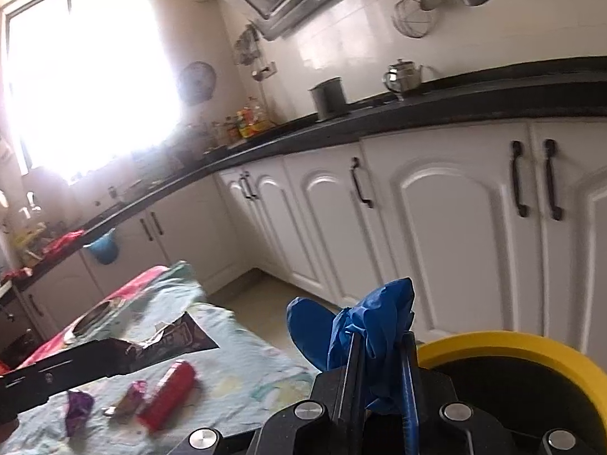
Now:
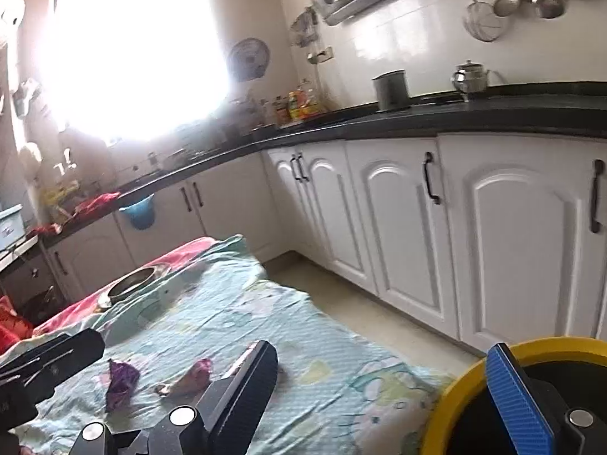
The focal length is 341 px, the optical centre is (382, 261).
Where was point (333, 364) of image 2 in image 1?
[242, 377]
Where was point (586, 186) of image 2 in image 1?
[506, 170]
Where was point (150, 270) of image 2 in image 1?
[107, 304]
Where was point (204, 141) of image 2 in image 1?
[161, 170]
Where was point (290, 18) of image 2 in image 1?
[233, 37]
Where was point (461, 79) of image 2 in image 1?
[393, 78]
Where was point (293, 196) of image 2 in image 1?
[247, 215]
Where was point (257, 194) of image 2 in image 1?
[214, 216]
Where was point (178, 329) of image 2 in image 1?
hidden
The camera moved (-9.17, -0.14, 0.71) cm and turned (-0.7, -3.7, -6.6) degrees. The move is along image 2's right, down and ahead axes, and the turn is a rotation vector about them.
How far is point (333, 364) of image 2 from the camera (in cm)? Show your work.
Same point in image 1: (242, 377)
Lens distortion: too large to triangulate
Estimated depth: about 32.9 cm
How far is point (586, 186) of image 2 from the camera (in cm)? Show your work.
Same point in image 1: (506, 170)
Lens distortion: too large to triangulate
Estimated depth: about 48.9 cm
